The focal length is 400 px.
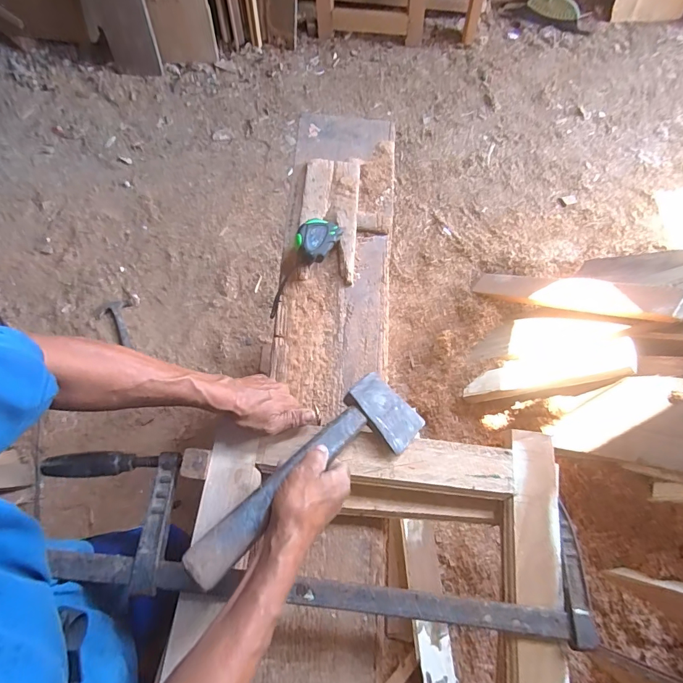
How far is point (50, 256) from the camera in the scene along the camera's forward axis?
4.574 ft

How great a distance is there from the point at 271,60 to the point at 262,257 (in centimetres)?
94.1

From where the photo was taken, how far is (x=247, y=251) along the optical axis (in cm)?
144.4

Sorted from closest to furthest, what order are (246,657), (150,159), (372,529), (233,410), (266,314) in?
(246,657)
(233,410)
(372,529)
(266,314)
(150,159)

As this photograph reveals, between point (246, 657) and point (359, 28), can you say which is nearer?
point (246, 657)

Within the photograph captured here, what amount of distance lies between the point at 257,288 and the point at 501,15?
1755 millimetres

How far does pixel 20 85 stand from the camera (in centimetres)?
155.9

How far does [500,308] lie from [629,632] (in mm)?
861

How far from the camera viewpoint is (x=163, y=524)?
0.504 metres

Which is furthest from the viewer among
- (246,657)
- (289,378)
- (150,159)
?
(150,159)

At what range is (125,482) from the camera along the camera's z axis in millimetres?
1202

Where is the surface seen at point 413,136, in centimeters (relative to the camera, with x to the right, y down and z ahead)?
(29.9, -85.1, 165.1)

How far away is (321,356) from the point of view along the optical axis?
667mm

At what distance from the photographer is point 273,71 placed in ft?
5.464

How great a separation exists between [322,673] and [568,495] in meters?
0.754

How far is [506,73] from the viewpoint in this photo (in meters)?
1.738

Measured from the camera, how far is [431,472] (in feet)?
1.794

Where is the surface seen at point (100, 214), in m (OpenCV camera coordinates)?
(-0.870, -0.458, 1.433)

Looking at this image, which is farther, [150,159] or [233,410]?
[150,159]

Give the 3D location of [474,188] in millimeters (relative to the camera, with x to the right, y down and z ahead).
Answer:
(525, -603, 1566)

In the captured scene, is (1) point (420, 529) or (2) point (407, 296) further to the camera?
(2) point (407, 296)

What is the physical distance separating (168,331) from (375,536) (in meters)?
1.038

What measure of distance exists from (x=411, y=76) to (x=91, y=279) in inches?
61.02
